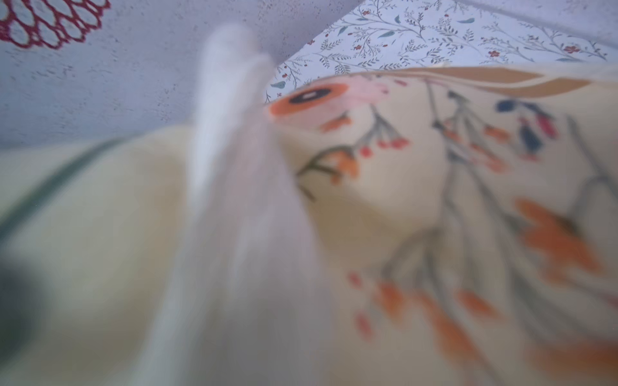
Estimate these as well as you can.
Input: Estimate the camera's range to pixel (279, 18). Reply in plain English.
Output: Maybe 46.9cm.
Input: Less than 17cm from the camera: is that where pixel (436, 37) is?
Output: no
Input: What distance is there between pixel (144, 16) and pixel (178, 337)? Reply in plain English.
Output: Straight line: 47.0cm.
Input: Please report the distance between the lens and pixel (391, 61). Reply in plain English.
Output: It's about 39.6cm away.
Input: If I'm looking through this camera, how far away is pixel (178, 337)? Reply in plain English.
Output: Approximately 7.2cm.
